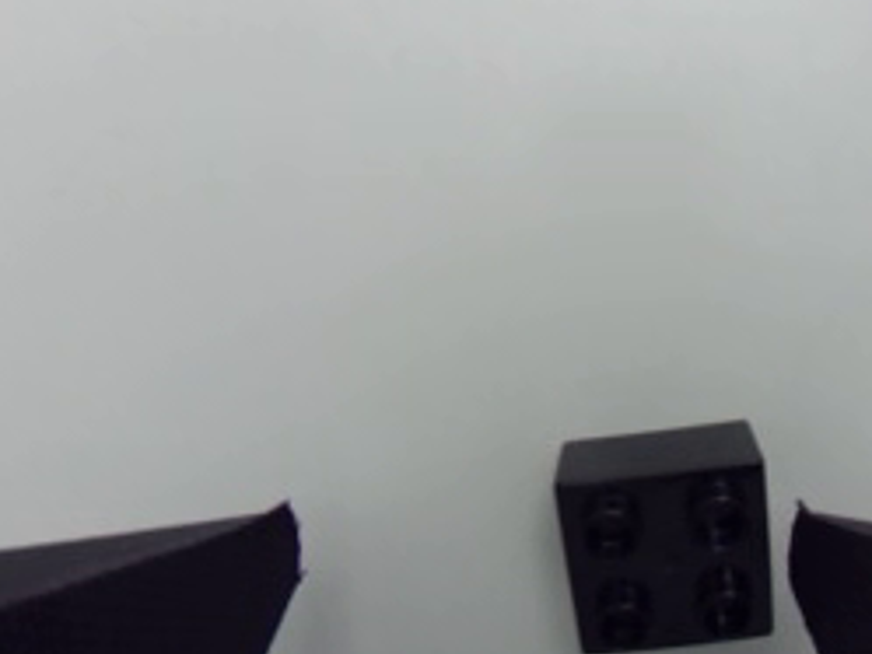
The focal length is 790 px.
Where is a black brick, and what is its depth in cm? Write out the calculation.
Location: (660, 540)
Edges: (565, 552), (766, 527)
Apparent size = √((766 - 565)² + (552 - 527)²) = 203 px
Real size ≈ 3.1 cm
Distance from the camera = focal length · real size / apparent size = 790 · 3.1 / 203 = 12.1 cm
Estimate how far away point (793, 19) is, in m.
0.116
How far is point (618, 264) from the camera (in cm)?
12.7
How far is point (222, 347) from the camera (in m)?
0.137
